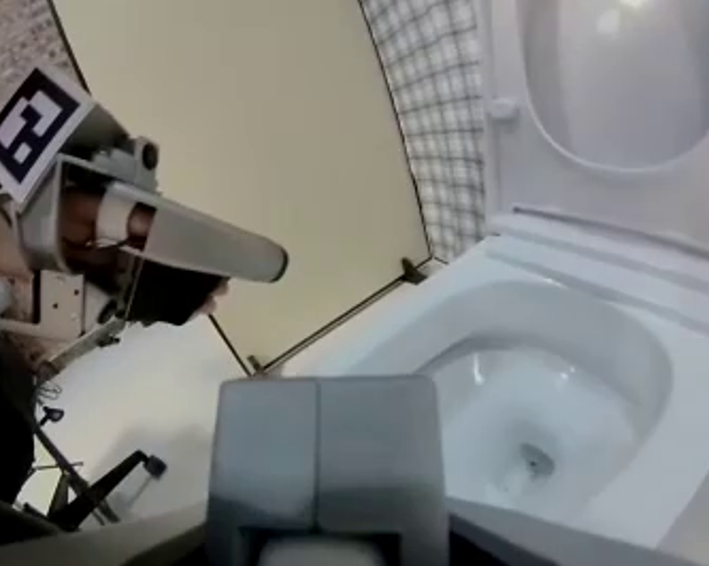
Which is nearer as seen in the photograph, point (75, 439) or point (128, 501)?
point (128, 501)

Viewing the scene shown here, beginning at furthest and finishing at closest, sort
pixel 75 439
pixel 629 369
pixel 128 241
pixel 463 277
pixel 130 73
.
pixel 75 439
pixel 130 73
pixel 463 277
pixel 629 369
pixel 128 241

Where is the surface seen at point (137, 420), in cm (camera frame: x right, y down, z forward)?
(-85.1, 51.3, 102.1)

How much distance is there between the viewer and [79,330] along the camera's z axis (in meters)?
0.143

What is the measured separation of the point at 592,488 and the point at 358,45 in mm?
1274

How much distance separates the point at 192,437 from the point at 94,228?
974 mm

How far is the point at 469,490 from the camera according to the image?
1.264 ft

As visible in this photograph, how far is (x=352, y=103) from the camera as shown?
102.7cm

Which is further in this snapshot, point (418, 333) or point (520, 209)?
point (520, 209)

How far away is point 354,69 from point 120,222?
1.104m

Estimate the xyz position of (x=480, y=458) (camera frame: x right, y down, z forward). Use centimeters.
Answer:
(18.7, 25.0, 40.7)

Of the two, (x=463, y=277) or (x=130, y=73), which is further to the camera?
(x=130, y=73)

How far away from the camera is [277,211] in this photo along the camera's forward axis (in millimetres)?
979

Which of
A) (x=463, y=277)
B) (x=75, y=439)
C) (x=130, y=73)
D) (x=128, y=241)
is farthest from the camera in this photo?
(x=75, y=439)

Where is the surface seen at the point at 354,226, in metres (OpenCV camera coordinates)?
(0.000, -0.198, 1.127)

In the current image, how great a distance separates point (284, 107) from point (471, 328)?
864mm

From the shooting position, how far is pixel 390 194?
1.174m

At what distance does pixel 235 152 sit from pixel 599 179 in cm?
87.1

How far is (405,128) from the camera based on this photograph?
43.72 inches

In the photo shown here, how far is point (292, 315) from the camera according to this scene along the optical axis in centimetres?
106.7

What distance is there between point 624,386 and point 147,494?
3.691 ft

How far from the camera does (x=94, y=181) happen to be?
0.450 feet

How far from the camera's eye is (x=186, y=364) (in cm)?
124.7
